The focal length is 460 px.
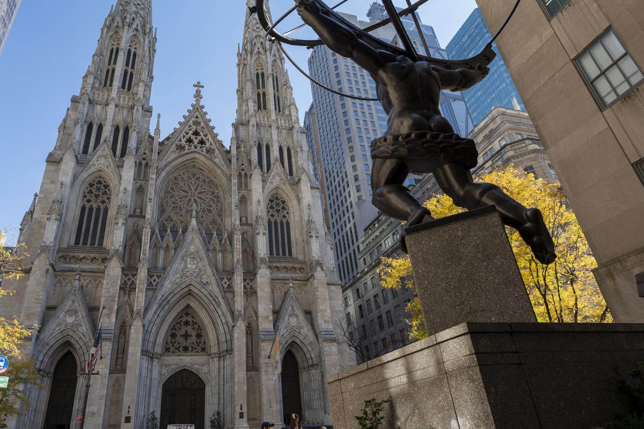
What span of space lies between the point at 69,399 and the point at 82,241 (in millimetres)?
10329

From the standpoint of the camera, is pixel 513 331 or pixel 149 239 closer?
pixel 513 331

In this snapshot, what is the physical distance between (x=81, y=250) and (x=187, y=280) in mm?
7477

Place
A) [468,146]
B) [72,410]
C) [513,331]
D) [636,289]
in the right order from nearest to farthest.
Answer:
[513,331] < [468,146] < [636,289] < [72,410]

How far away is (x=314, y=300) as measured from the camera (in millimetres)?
33077

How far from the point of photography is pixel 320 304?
3259 cm

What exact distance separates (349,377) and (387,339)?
166 feet

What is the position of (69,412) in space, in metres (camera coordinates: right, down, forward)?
(-15.20, 11.87, 26.48)

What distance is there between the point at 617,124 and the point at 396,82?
841 centimetres

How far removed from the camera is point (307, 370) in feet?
104

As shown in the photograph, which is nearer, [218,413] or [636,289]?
[636,289]

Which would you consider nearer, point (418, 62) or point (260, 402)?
point (418, 62)

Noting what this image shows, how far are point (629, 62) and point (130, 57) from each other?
39.8 meters

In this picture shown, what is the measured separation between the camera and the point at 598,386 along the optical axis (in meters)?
4.44

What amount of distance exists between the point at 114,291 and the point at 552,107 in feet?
83.6

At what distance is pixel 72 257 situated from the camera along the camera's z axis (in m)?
29.6

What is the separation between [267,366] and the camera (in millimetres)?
29014

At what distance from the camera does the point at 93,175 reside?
1284 inches

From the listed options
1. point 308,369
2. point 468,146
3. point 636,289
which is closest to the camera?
point 468,146

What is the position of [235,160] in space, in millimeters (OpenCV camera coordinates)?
(-7149, -4437, 37103)

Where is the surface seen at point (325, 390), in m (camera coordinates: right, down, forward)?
(0.09, 11.58, 30.84)

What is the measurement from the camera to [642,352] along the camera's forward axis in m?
4.82

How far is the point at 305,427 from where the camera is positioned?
1942 cm
